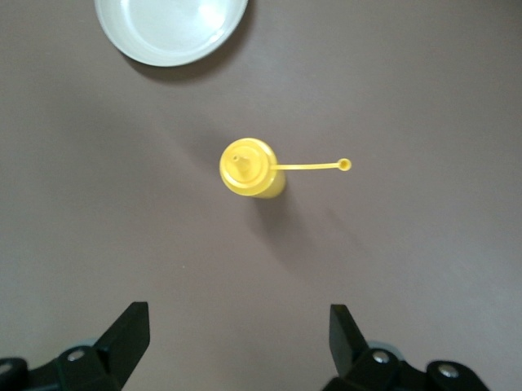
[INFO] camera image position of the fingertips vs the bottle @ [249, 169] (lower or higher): lower
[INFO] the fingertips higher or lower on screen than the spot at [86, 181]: lower
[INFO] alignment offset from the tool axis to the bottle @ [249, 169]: right: 0.0 inches, up: 2.8 inches
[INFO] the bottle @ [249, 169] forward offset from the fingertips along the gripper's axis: 3.5 inches
